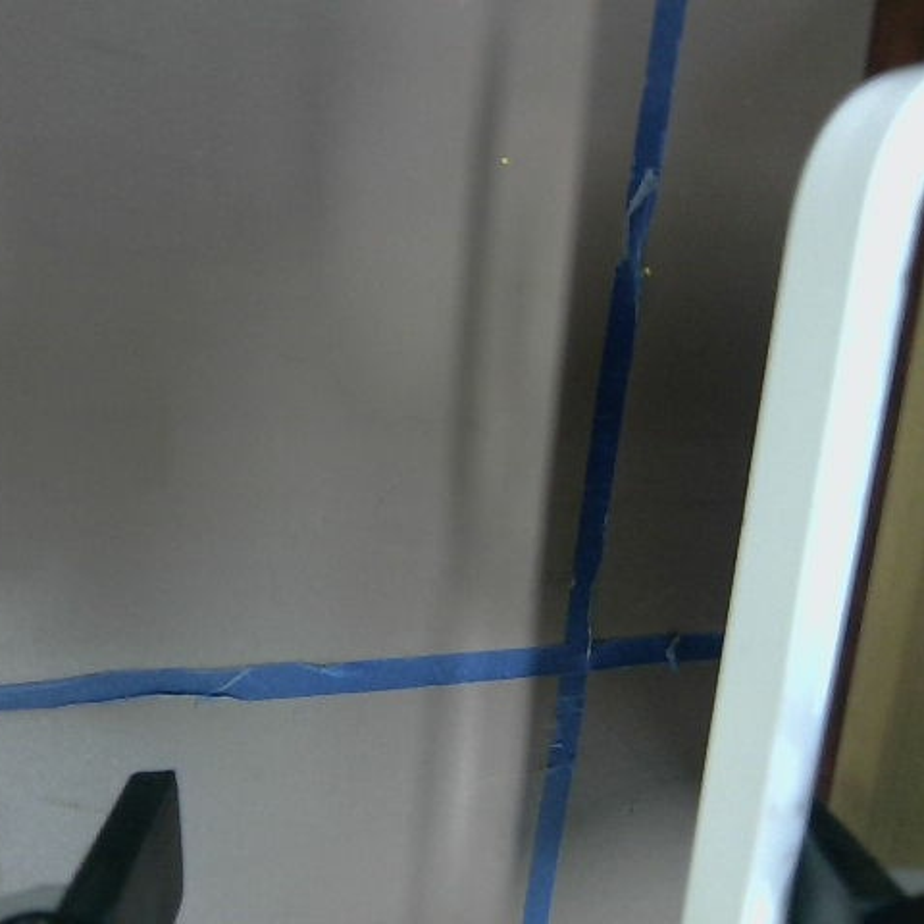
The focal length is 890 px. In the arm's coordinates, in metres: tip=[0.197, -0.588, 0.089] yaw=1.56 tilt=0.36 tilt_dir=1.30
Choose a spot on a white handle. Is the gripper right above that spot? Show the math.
White handle: at (795, 501)
Spot straight below the gripper: (306, 609)
Gap right in the picture ≈ 0.038 m
Gap up in the picture ≈ 0.057 m
Picture right, in the arm's axes = (cos(yaw), sin(yaw)) = (cos(1.56), sin(1.56)) = (0.011, 1.000)
Picture up, in the arm's axes = (-sin(yaw), cos(yaw)) = (-1.000, 0.011)
Move = gap right * picture right + gap up * picture up = 0.038 * (0.011, 1.000) + 0.057 * (-1.000, 0.011) = (-0.057, 0.039) m
New position = tip + move = (0.197, -0.588) + (-0.057, 0.039) = (0.140, -0.549) m
Length of the move = sqrt((-0.057)^2 + 0.039^2) = 0.069 m
Lined up (within 0.02 m)? 0.069 >= 0.02, so no
